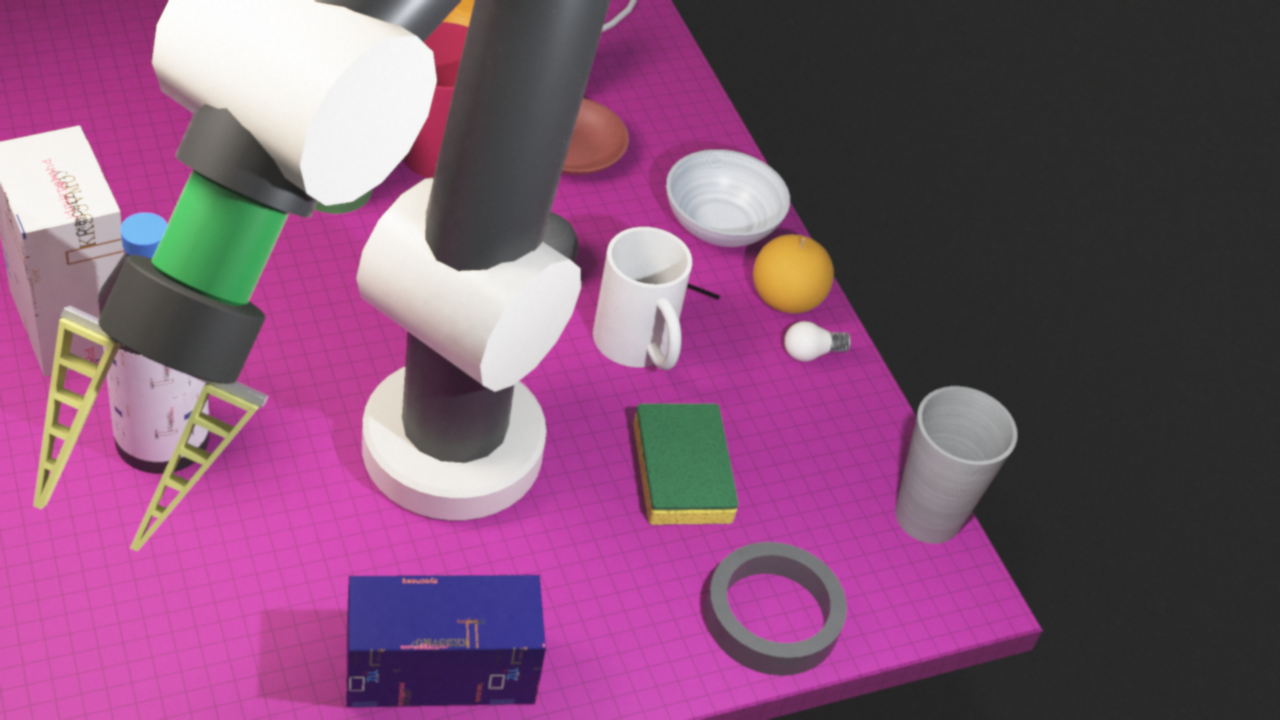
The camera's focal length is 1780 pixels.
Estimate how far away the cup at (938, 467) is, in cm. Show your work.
Physical span ≈ 12.2 cm
Opposite edges: (901, 525), (987, 395)
Span in the image = sqrt((987 - 901)^2 + (525 - 395)^2) = 156 px
Distance from the camera = focal length * physical span / span in the image = 1780 * 12.2 / 156 = 139.2 cm
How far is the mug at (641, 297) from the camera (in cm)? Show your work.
Physical span ≈ 11.2 cm
Opposite edges: (633, 366), (651, 228)
Span in the image = sqrt((651 - 633)^2 + (366 - 228)^2) = 139 px
Distance from the camera = focal length * physical span / span in the image = 1780 * 11.2 / 139 = 143.4 cm
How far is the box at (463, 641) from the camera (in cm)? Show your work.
Physical span ≈ 12.9 cm
Opposite edges: (346, 641), (545, 641)
Span in the image = 545 - 346 = 199 px
Distance from the camera = focal length * physical span / span in the image = 1780 * 12.9 / 199 = 115.4 cm
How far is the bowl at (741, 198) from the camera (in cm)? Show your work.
Physical span ≈ 10.6 cm
Opposite edges: (668, 198), (789, 198)
Span in the image = 789 - 668 = 121 px
Distance from the camera = focal length * physical span / span in the image = 1780 * 10.6 / 121 = 155.9 cm
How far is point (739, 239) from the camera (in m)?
1.52
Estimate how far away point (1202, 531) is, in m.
2.57
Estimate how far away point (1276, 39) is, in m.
3.44
